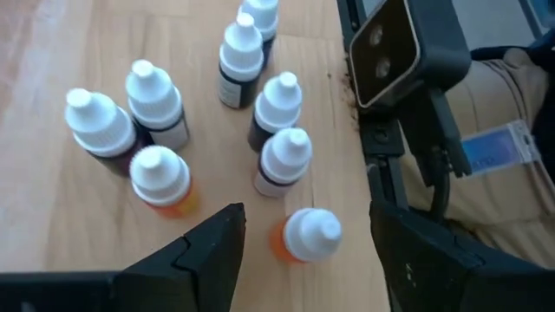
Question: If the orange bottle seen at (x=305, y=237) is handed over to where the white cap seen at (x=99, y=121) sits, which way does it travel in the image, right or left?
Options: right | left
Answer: left

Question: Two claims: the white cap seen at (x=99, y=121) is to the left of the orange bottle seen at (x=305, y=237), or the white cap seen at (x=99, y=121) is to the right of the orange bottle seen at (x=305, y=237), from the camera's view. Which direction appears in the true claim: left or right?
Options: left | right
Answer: left

